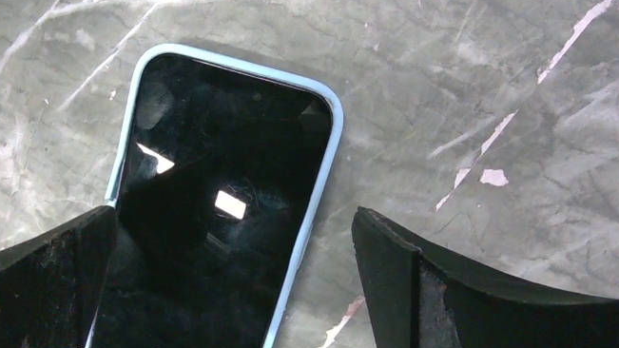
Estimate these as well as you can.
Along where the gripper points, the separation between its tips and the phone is 2.1cm.
